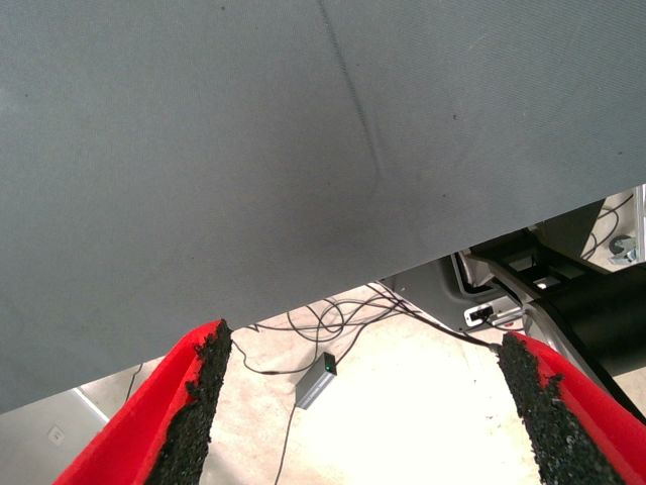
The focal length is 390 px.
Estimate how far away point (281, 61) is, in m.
0.193
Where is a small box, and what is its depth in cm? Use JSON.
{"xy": [314, 381], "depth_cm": 126.0}
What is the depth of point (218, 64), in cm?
19.1
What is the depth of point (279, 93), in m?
0.200
